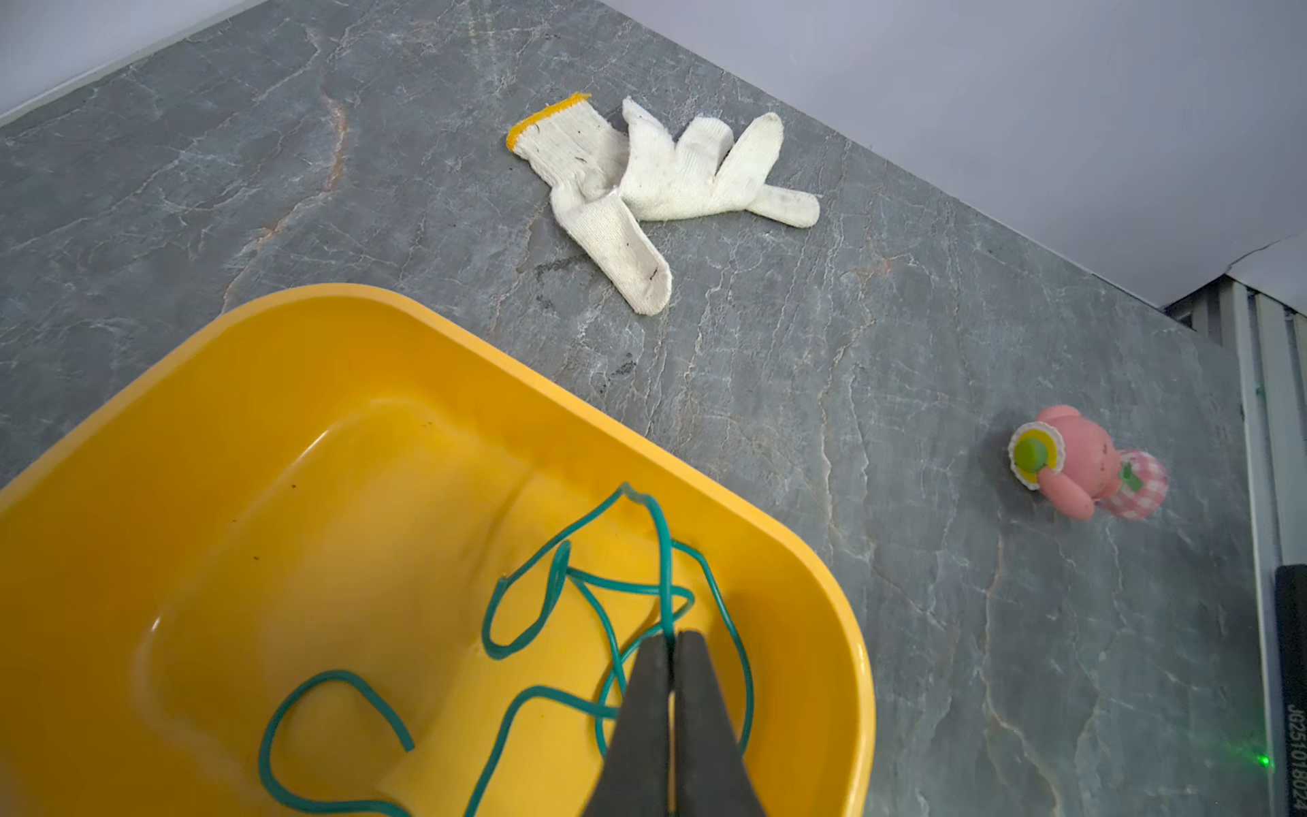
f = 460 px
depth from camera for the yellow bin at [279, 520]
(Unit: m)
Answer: 0.188 m
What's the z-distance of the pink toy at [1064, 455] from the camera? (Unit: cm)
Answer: 22.5 cm
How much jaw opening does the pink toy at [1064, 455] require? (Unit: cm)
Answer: 4.1 cm
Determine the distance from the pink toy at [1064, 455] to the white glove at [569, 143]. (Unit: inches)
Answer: 12.6 in
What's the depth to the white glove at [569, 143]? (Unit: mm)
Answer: 292 mm
